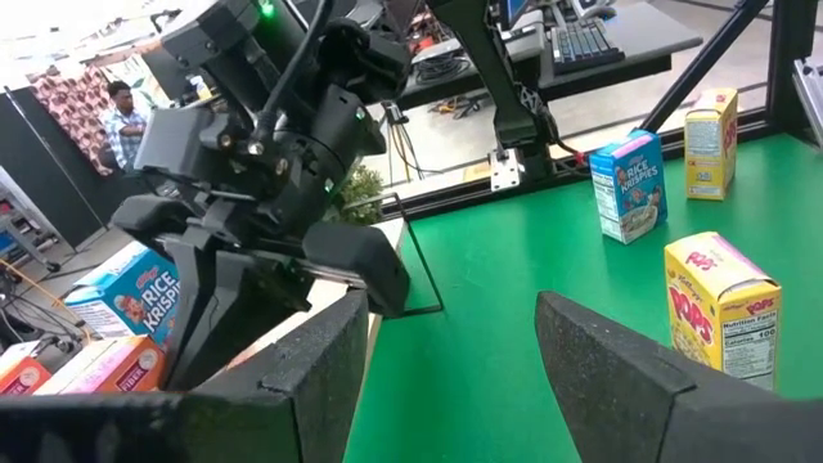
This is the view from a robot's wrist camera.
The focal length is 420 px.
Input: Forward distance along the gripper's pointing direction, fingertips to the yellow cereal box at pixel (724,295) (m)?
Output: 0.153
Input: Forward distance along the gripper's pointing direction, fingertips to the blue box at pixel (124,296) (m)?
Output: 0.165
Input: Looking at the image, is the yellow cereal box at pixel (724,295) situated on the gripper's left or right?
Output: right
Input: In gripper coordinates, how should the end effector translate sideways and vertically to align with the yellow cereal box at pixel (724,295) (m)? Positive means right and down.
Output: 0.199, 0.078
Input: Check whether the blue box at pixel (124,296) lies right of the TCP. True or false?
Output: False.
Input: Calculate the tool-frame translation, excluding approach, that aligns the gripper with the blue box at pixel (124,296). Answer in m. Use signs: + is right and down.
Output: -0.219, 0.086
